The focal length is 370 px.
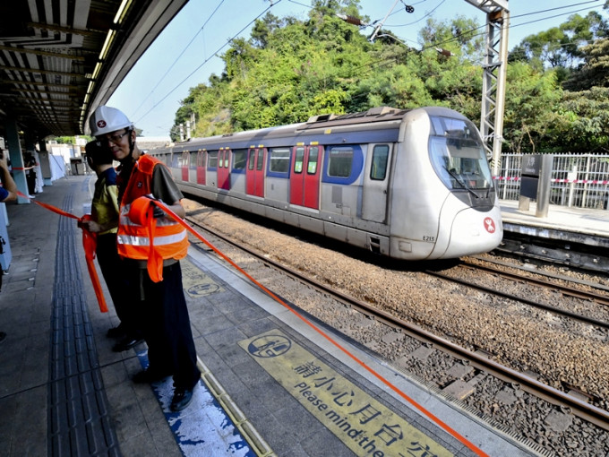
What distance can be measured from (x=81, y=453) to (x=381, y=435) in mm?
2041

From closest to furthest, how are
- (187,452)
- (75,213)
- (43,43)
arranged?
(187,452) < (43,43) < (75,213)

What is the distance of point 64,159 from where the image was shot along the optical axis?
45281mm

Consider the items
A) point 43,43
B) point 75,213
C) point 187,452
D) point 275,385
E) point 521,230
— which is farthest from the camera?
point 75,213

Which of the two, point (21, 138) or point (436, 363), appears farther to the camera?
point (21, 138)

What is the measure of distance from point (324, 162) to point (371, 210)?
1.83m

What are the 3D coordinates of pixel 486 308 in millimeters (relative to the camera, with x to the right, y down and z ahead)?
(2666, 1172, 5371)

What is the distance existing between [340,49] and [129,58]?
38040 mm

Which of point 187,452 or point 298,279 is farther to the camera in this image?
point 298,279

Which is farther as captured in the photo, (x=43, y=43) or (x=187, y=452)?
(x=43, y=43)

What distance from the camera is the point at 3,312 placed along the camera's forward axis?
15.2ft

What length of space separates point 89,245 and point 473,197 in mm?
5902

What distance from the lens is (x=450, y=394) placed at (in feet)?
11.1

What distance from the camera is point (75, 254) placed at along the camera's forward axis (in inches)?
289

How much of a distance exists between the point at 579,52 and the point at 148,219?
111ft

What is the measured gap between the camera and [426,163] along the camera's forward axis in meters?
6.28

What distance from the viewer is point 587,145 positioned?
1655 centimetres

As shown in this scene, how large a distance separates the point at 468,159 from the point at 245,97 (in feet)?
119

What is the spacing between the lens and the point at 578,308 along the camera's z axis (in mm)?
5477

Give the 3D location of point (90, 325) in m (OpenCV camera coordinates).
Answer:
(-2.49, 1.13, 4.27)

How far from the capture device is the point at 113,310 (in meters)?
4.70

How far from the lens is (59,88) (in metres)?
10.5

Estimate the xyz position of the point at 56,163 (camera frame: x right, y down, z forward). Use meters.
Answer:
(-23.41, -6.14, 34.72)
